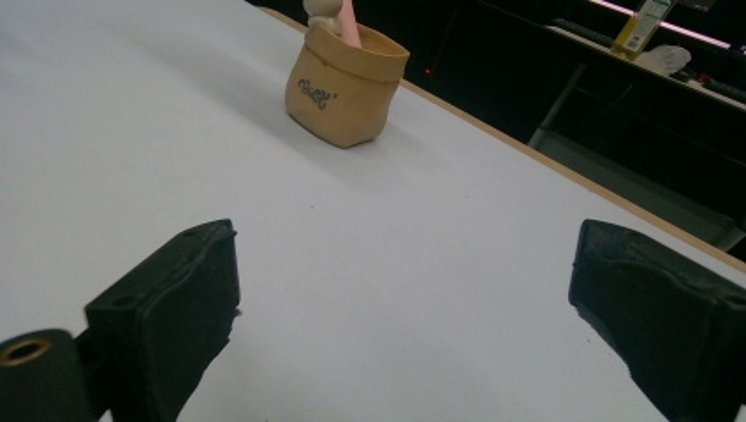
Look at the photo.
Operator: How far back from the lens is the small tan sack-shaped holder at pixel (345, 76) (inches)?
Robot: 10.6 inches, roughly.
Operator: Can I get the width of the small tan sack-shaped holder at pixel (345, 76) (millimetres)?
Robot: Around 76 millimetres, I'd say.
